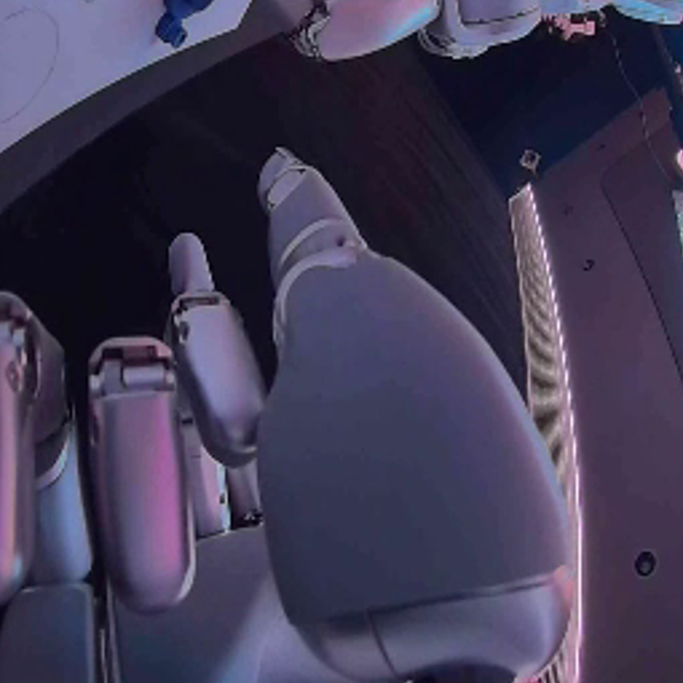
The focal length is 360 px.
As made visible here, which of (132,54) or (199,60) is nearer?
(132,54)

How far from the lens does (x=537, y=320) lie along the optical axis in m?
2.539

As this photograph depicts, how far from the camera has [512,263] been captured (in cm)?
274.0

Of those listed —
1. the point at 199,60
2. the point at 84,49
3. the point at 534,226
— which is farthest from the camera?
the point at 534,226

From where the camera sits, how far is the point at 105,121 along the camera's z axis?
281 mm

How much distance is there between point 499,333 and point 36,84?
2167 mm

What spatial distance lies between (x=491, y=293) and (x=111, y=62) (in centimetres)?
216.6

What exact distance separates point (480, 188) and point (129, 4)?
283.3cm

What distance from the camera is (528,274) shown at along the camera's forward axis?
2.754 metres

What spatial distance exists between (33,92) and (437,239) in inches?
65.97

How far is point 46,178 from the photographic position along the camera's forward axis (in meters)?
0.239

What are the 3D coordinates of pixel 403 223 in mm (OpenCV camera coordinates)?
(256, -380, 1433)

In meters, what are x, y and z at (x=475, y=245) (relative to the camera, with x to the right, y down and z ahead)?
(0.817, -0.454, 2.088)

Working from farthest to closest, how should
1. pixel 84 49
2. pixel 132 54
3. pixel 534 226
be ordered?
pixel 534 226 > pixel 132 54 > pixel 84 49

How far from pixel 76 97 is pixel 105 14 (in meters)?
0.060

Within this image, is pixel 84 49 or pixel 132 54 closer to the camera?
pixel 84 49

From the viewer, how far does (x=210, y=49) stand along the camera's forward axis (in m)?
0.380

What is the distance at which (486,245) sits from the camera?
2263mm

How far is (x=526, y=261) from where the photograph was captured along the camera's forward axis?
2.833 metres

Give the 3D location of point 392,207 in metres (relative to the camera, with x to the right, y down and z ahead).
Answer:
(0.209, -0.425, 1.399)

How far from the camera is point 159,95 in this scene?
0.346 m

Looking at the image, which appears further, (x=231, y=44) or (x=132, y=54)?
(x=231, y=44)

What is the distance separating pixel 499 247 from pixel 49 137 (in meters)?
2.748
